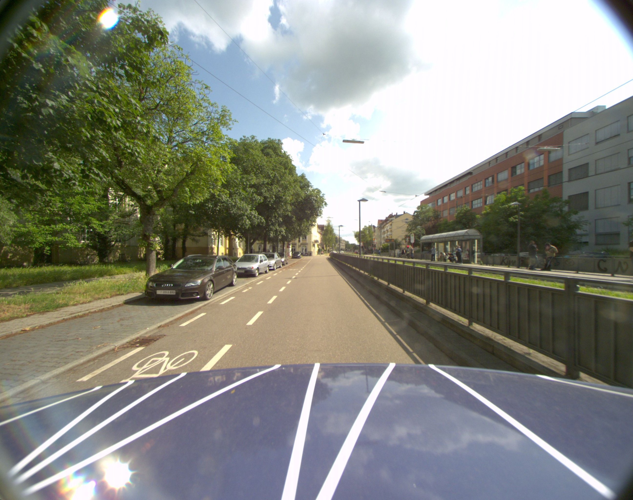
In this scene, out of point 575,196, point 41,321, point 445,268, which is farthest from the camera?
point 575,196

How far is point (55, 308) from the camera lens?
20.2 ft

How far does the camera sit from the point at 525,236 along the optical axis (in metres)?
28.2

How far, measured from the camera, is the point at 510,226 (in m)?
28.7

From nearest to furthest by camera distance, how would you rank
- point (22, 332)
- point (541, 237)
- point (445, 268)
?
point (22, 332) → point (445, 268) → point (541, 237)

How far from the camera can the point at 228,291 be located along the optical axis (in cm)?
955

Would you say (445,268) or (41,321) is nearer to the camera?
(41,321)

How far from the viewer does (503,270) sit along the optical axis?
14640 mm

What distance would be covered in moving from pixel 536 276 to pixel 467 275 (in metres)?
3.43

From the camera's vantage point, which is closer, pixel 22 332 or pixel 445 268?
pixel 22 332

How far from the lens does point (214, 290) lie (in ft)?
26.1

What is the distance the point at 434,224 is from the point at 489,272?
126ft

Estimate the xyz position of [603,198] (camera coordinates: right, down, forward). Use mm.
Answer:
(39528, -7501, 30790)

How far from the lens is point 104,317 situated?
5.70 metres

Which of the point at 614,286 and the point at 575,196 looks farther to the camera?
the point at 575,196

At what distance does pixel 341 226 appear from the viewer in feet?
94.5

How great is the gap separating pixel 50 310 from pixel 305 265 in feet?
63.4

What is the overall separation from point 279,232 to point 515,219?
98.9 feet

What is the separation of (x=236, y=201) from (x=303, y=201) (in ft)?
36.9

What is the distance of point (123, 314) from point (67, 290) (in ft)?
13.0

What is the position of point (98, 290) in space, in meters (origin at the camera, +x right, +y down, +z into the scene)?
(-7.96, 1.40, 8.07)

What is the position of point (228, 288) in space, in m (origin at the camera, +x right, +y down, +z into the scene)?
(-3.91, 1.59, 9.80)

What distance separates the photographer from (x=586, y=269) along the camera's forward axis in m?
11.6
